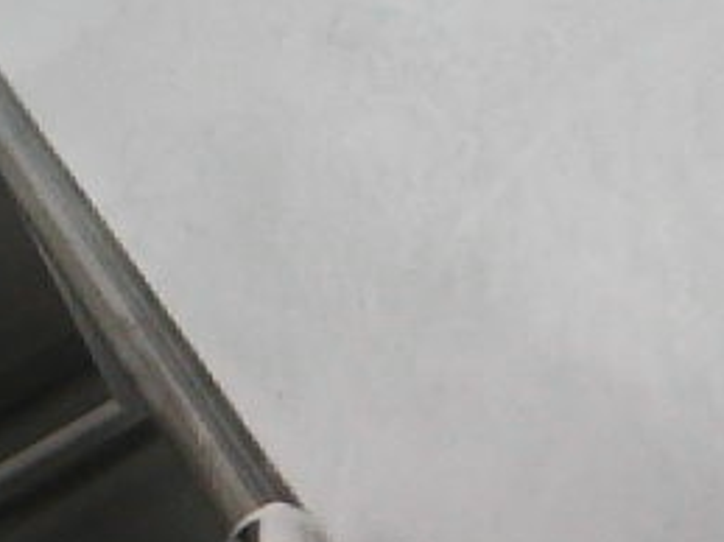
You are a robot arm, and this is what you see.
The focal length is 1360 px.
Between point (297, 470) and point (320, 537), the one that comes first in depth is point (320, 537).
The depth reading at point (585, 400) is 0.239 m.
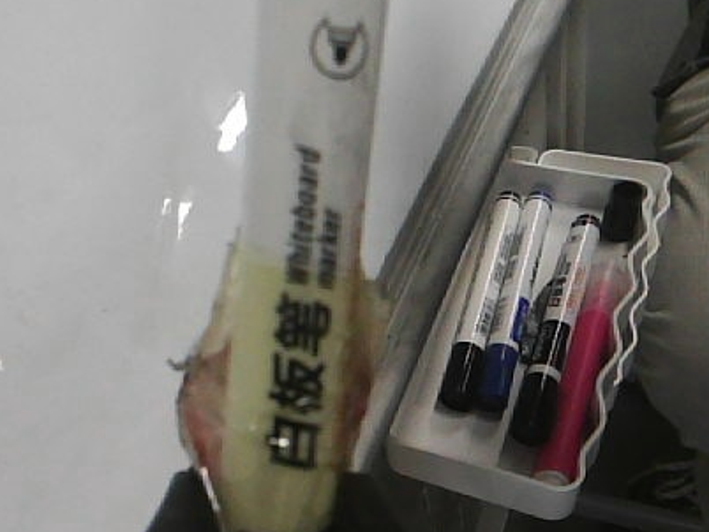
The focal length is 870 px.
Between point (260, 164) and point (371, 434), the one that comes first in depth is point (260, 164).
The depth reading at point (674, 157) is 0.770 m.
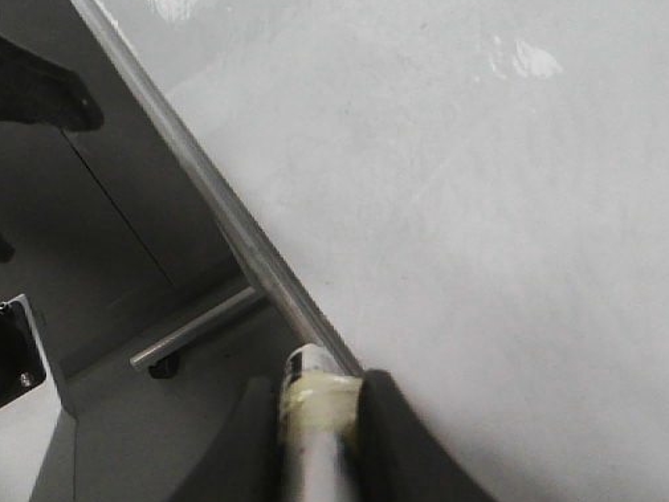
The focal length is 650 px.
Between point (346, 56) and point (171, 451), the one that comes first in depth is point (346, 56).
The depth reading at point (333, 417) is 0.102 m.
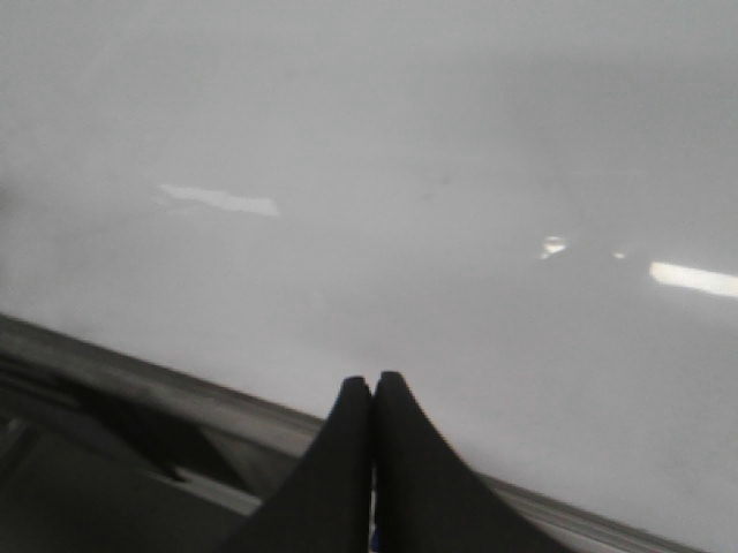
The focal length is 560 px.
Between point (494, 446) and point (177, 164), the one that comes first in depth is point (494, 446).
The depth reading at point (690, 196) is 0.184 m.
